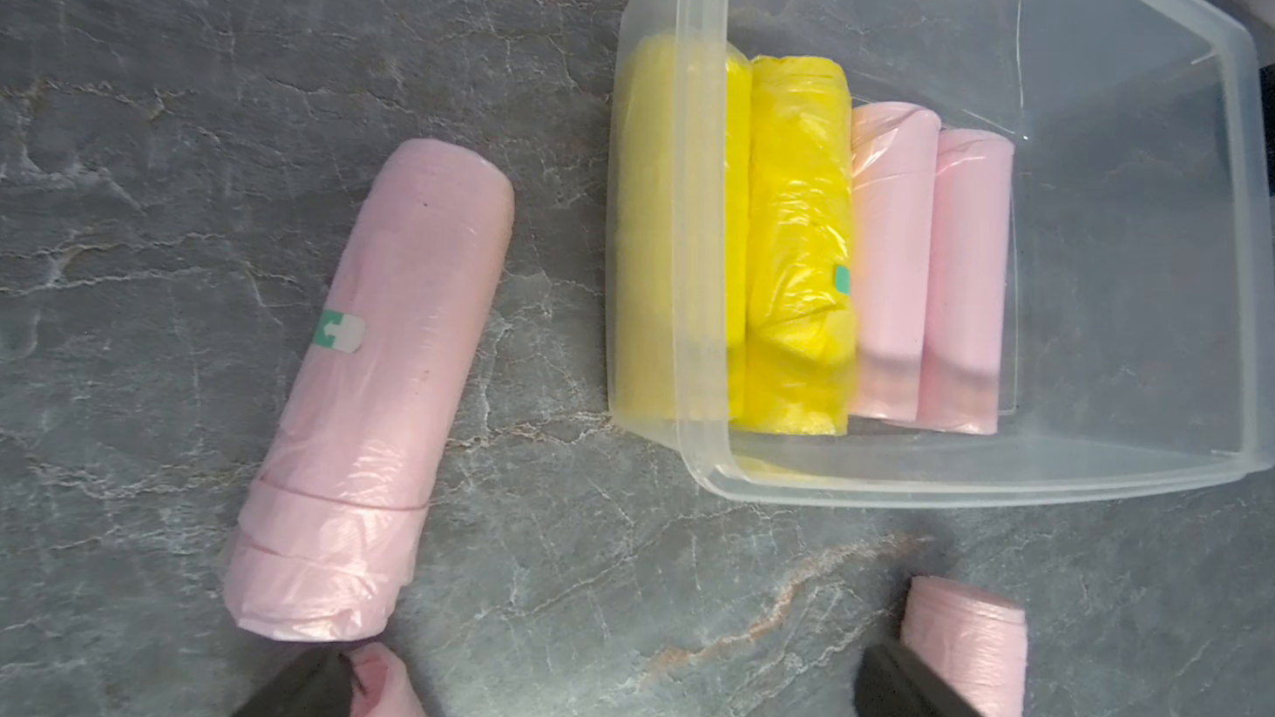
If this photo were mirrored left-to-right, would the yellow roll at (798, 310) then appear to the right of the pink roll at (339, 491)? No.
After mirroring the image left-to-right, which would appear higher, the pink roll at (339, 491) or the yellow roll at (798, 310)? The yellow roll.
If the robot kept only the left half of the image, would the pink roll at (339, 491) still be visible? Yes.
